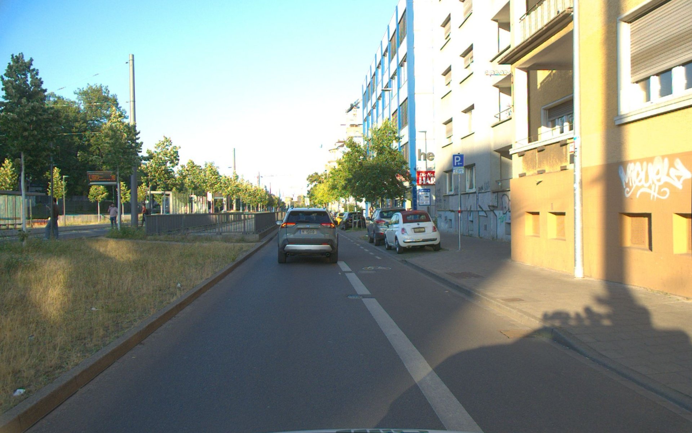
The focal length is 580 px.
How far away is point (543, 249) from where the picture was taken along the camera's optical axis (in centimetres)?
1419

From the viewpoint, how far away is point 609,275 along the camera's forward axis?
11.2 meters

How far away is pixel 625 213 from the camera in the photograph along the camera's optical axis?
10705 mm

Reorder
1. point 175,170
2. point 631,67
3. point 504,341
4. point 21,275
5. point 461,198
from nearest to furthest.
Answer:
1. point 504,341
2. point 631,67
3. point 21,275
4. point 461,198
5. point 175,170

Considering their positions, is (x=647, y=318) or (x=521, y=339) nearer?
(x=521, y=339)

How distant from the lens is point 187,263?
55.5 feet

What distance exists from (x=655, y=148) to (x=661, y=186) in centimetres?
67

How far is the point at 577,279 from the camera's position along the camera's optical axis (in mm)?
11398

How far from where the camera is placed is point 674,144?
362 inches

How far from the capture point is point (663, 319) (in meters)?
7.39

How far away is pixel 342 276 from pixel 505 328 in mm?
6800

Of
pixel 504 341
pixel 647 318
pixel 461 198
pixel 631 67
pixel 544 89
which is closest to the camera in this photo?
pixel 504 341

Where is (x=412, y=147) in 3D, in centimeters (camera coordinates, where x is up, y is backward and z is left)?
(477, -4422, -464)

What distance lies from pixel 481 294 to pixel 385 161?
23383 mm

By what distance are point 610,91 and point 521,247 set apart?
5.52 m

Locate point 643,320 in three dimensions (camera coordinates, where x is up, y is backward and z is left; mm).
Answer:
(-1292, -7372, -3702)

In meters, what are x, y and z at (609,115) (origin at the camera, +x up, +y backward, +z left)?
(1.77, -11.14, -4.94)

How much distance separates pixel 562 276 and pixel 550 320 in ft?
15.2

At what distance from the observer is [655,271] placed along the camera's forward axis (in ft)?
31.8

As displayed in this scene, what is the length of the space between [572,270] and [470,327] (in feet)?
19.5

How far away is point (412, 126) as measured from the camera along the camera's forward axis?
1741 inches

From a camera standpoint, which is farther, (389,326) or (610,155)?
(610,155)

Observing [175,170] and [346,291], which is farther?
[175,170]
